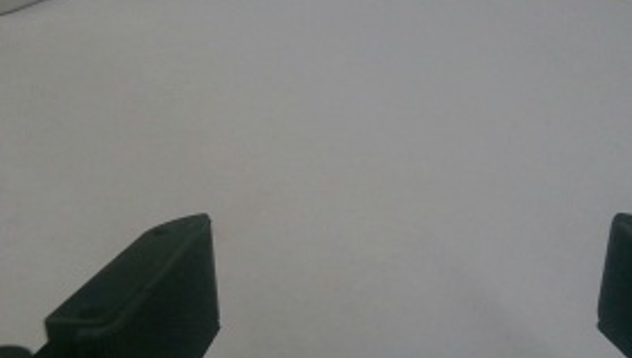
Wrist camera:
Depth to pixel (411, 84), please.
29.8 centimetres
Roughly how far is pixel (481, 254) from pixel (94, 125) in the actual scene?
19.7 centimetres
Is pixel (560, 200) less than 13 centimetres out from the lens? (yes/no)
no
